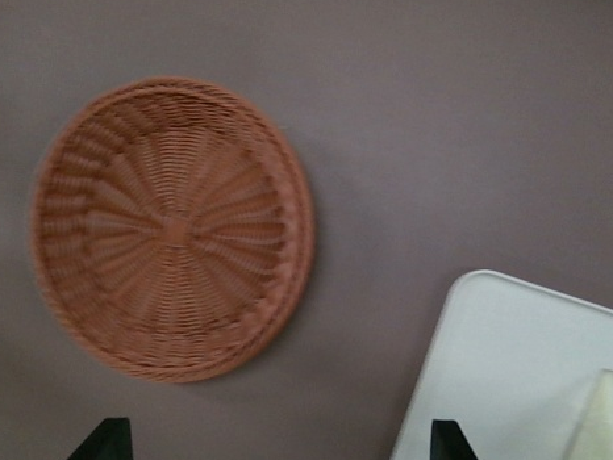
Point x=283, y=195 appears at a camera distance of 50.1 centimetres.
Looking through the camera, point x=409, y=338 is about 49.9 centimetres away.
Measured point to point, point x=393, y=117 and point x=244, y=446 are 37.2 centimetres apart.
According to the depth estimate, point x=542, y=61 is 48.9 centimetres from the camera.
